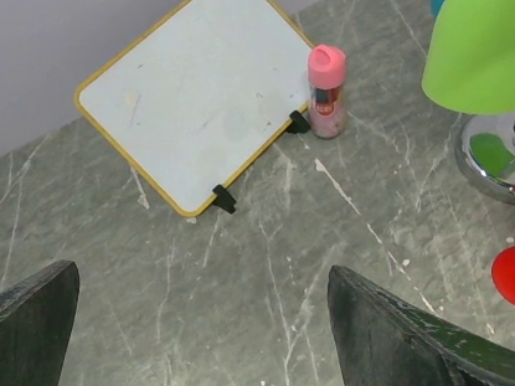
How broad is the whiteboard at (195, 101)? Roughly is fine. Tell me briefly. roughly 21 centimetres
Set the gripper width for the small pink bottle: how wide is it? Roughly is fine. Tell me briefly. roughly 4 centimetres
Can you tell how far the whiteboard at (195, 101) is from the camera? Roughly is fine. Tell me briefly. About 62 centimetres from the camera.
